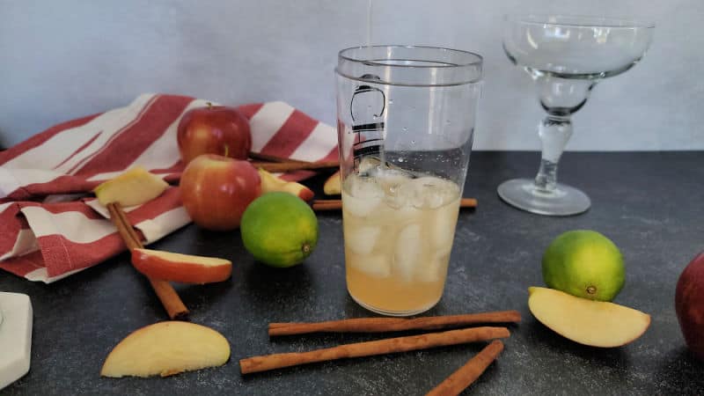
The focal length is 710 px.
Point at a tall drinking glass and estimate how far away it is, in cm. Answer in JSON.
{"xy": [404, 167], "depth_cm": 41.0}
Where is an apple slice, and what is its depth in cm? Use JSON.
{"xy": [166, 350], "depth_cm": 37.9}
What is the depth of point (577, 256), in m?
0.415
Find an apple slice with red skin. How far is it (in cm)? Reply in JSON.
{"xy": [180, 267], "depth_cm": 43.3}
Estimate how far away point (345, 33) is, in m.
0.661
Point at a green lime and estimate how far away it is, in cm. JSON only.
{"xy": [584, 265], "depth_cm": 41.2}
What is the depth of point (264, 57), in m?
0.671
